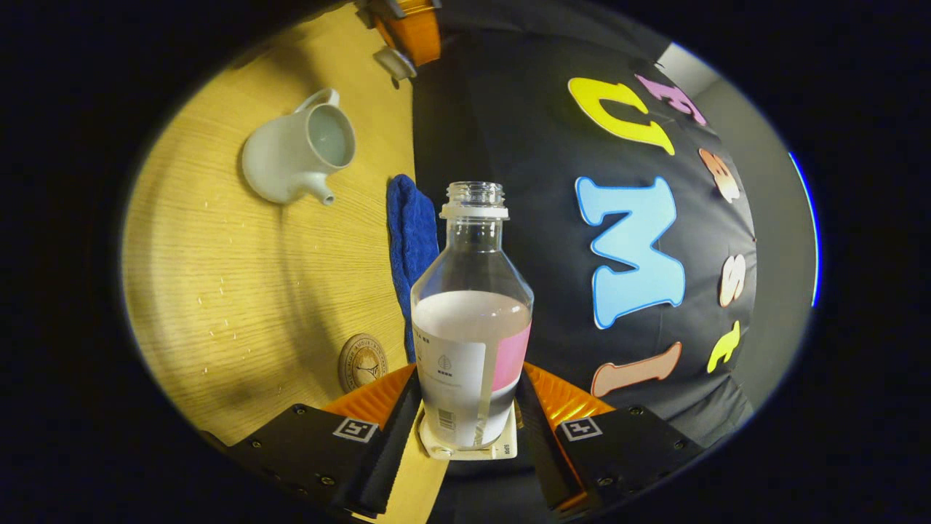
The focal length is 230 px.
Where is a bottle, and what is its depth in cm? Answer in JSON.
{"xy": [470, 292], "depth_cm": 8.7}
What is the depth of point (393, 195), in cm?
35.1
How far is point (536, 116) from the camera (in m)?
0.410
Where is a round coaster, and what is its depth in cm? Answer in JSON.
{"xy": [364, 362], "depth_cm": 21.1}
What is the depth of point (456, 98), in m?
0.436
